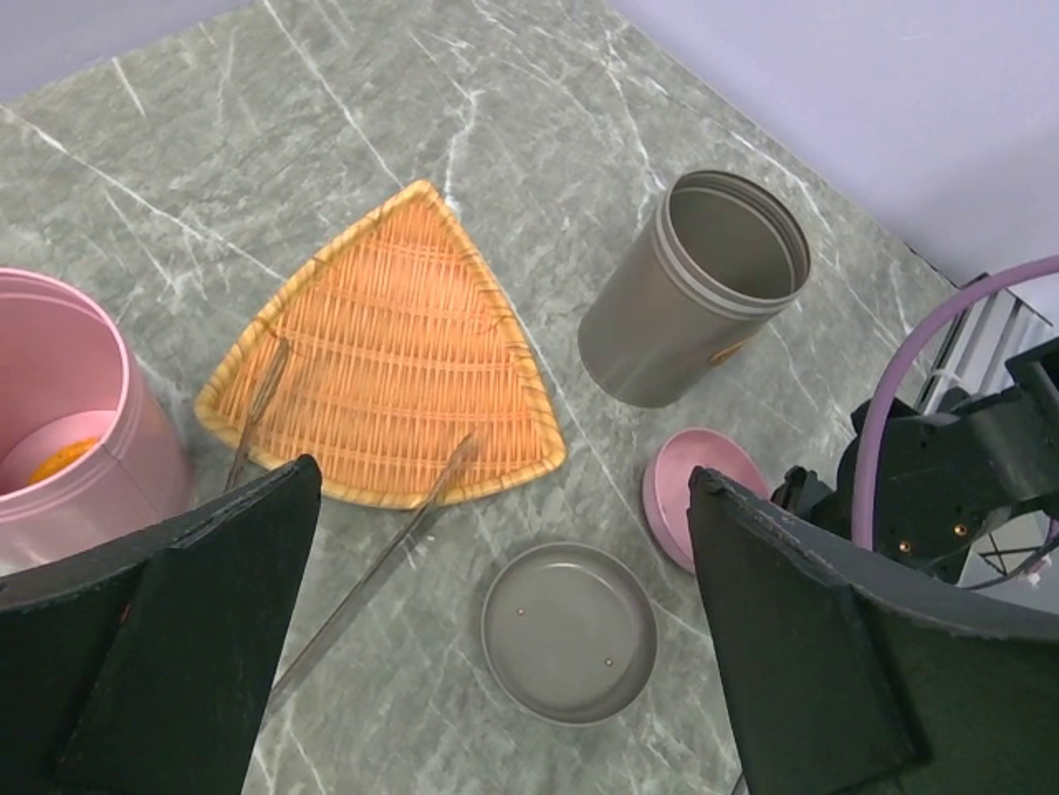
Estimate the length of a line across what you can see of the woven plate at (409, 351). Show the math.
True size: about 18.7 cm
Edge pixels: (296, 274), (454, 501)
Apparent size = sqrt((454 - 296)^2 + (501 - 274)^2) = 277 px
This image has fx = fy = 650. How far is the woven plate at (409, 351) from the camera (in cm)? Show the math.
Distance = focal length * true size / apparent size = 650 * 18.7 / 277 = 43.9 cm
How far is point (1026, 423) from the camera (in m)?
0.25
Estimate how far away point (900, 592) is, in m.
0.08
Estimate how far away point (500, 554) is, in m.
0.44
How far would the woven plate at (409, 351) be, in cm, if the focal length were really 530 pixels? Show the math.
Distance = focal length * true size / apparent size = 530 * 18.7 / 277 = 35.8 cm
